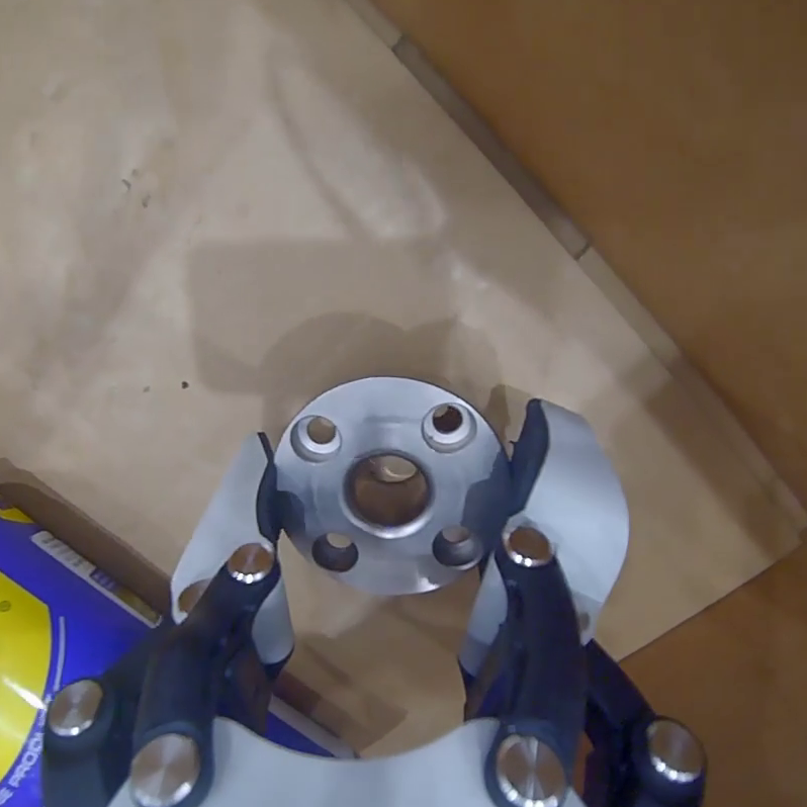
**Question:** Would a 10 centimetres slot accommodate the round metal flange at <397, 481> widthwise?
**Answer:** yes

